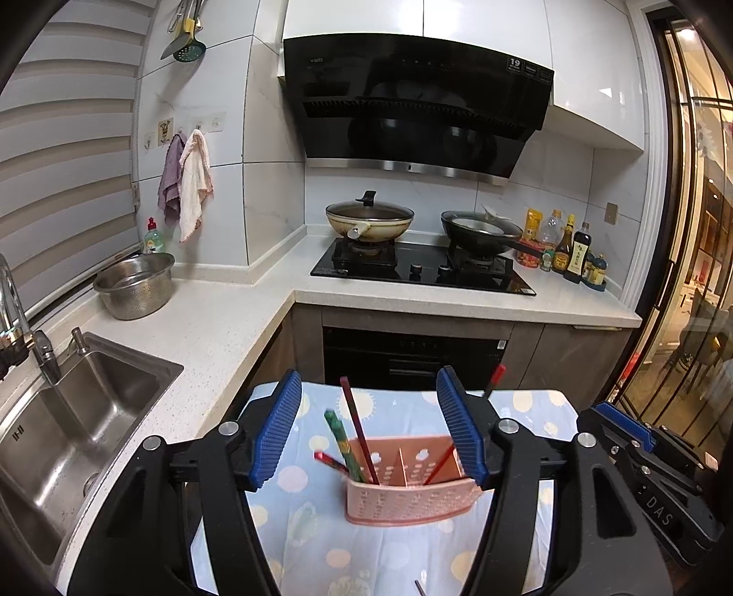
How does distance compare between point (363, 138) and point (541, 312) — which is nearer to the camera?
point (541, 312)

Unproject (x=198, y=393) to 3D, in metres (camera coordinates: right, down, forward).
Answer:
(-0.290, 0.164, 0.401)

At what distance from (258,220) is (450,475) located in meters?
0.811

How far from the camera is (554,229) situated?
110.0 centimetres

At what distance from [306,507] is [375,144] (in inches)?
45.37

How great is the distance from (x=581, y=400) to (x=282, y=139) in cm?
162.7

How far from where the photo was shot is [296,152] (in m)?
1.031

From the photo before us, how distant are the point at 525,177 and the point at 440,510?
4.389 feet

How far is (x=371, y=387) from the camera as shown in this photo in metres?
0.950

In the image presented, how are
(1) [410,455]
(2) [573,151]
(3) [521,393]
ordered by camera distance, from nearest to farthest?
1. (1) [410,455]
2. (3) [521,393]
3. (2) [573,151]

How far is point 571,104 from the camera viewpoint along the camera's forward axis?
597 millimetres

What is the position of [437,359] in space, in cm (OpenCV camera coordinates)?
(22.6, 19.7, 87.0)

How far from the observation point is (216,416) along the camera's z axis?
389 mm

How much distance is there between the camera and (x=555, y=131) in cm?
94.0

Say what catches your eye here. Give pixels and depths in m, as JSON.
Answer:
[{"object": "pink holder", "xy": [408, 493], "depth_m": 0.232}]

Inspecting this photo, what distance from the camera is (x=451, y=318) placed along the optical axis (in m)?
0.794

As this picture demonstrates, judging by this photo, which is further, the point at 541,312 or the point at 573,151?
the point at 573,151

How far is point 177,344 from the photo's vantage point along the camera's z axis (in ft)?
1.662
